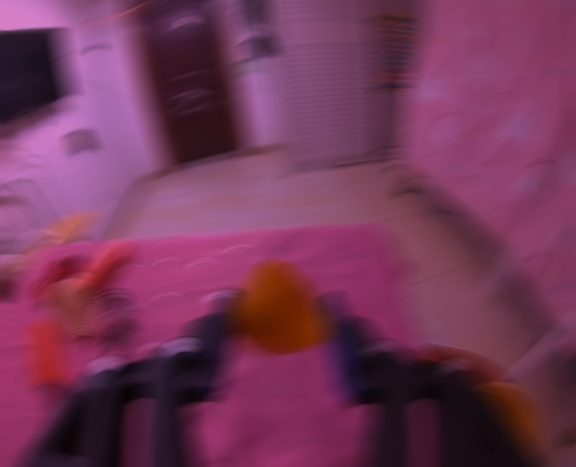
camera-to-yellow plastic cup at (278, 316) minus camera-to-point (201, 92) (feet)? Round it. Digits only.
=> -6
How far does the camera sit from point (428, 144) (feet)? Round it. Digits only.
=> 4
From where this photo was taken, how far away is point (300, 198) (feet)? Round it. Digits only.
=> 6
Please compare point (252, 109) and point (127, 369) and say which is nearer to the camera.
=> point (127, 369)
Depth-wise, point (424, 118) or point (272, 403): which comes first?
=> point (272, 403)
